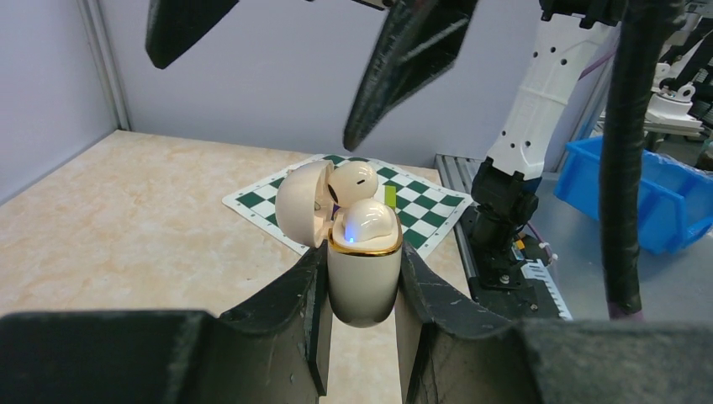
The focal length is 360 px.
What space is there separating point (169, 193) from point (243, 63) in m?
0.315

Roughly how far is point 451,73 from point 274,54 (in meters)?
0.367

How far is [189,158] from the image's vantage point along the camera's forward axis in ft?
2.361

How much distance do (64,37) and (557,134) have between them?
1007mm

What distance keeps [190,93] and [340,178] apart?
79.5cm

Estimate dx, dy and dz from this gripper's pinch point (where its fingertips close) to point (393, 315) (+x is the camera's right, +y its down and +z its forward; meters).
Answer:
(0.039, 0.124, 0.312)

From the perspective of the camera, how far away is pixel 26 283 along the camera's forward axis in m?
0.435

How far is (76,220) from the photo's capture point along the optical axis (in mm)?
534

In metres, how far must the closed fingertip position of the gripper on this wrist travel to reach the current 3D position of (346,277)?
0.047

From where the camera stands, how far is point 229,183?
66.0 centimetres

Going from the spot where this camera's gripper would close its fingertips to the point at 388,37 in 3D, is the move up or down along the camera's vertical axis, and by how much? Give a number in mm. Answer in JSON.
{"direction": "up", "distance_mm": 79}

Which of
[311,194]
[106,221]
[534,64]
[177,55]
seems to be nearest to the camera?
[311,194]

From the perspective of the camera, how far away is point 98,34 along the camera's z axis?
0.714 m

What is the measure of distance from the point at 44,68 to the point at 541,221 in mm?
926

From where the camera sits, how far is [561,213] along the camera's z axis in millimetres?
704

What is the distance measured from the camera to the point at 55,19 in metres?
0.640

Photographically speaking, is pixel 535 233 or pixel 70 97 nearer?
pixel 535 233

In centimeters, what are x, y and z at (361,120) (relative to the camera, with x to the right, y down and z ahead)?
(0.0, -3.1, 13.9)

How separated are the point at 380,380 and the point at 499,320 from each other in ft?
1.182

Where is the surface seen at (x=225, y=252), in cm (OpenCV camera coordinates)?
(-19.5, 7.1, 51.8)

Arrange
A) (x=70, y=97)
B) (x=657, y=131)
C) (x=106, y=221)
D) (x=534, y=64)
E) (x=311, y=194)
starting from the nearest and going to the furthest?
(x=311, y=194) < (x=534, y=64) < (x=106, y=221) < (x=70, y=97) < (x=657, y=131)

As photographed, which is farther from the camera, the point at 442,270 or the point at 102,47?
the point at 102,47

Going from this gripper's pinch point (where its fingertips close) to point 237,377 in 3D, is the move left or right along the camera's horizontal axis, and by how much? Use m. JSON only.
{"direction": "left", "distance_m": 0.016}

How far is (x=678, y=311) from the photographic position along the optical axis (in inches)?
20.39

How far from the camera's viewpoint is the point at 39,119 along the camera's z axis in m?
0.625

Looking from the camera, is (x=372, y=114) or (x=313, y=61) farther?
(x=313, y=61)

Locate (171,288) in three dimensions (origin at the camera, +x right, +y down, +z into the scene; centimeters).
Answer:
(-24.1, 10.8, 45.4)
